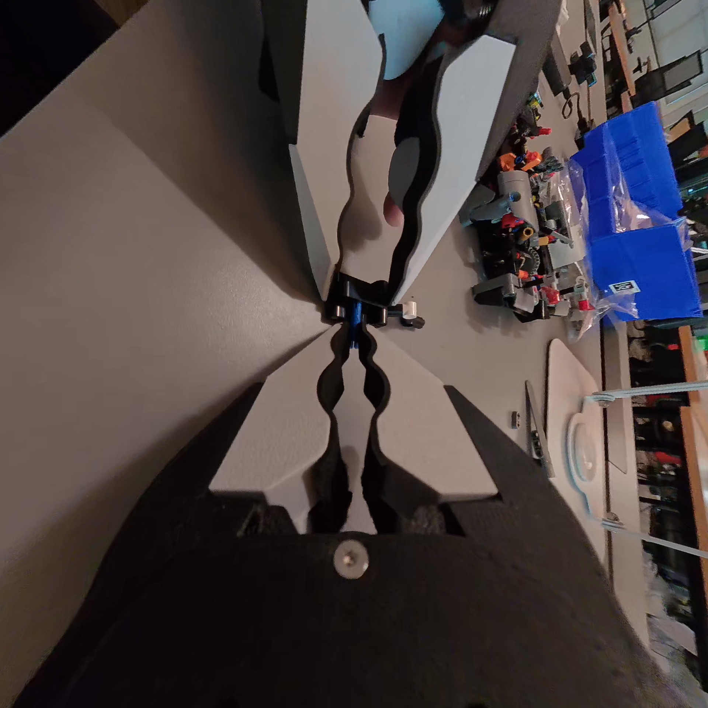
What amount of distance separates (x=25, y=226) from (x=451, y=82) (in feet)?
0.473

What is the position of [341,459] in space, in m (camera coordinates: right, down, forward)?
(-0.006, 0.052, 0.146)

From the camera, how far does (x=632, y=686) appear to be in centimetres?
3.8

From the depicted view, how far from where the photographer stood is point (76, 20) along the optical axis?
10.4cm

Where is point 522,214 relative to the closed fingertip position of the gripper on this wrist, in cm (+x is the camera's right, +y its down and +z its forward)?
(12.3, -8.7, 6.5)

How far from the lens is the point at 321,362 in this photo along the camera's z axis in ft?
0.338

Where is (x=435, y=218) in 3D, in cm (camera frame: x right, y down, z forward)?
(3.5, -5.9, 12.8)

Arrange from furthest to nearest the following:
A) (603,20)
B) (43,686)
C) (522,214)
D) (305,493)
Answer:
(603,20) > (522,214) > (305,493) > (43,686)

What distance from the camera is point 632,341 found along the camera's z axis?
324.8cm

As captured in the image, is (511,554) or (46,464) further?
(46,464)

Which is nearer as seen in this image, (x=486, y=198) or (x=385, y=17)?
(x=385, y=17)

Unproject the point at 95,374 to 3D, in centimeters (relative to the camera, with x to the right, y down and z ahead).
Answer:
(-8.2, 0.6, 9.4)

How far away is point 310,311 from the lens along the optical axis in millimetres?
146

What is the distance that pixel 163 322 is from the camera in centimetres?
10.7

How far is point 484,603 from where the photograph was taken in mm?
45

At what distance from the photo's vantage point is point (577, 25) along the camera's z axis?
757 millimetres

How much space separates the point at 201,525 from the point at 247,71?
0.622 ft

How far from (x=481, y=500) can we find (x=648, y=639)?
638 mm

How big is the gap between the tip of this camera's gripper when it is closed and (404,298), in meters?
0.054

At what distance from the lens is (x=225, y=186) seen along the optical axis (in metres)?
0.128

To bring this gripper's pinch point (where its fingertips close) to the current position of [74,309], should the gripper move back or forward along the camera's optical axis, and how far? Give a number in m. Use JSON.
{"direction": "back", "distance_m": 0.060}

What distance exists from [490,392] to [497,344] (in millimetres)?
47

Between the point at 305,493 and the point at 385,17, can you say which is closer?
the point at 305,493

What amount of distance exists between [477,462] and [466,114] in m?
0.121

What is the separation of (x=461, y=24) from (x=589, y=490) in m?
0.419

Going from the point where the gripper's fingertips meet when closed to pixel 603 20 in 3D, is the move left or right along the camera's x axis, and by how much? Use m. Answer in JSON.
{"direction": "right", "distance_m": 2.531}

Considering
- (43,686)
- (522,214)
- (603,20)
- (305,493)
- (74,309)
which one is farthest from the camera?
(603,20)
